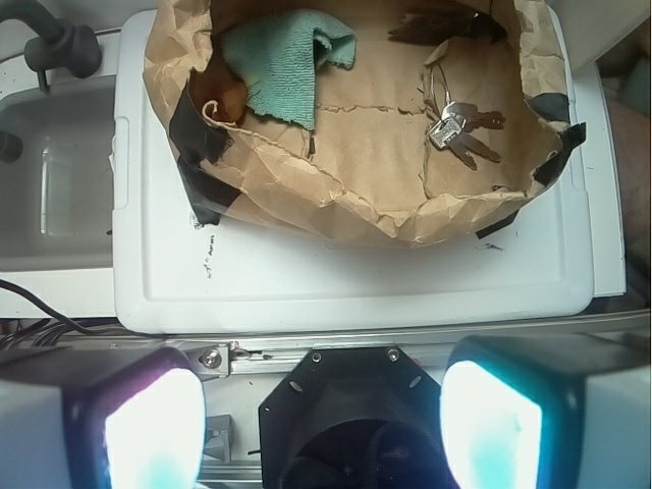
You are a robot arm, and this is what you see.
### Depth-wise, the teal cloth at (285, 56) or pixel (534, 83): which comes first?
pixel (534, 83)

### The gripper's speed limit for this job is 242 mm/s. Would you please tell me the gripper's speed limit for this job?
The gripper's speed limit for this job is 242 mm/s.

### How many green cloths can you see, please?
There is one green cloth.

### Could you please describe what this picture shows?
A robot's gripper with two brightly glowing ends is in front of an open brown paper container holding a green cloth, some keys and a few other items, with a sink at the left.

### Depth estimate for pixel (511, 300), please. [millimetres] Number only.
268

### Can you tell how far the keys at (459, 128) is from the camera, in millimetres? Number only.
274

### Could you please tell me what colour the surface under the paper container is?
The paper container is resting on a white surface.

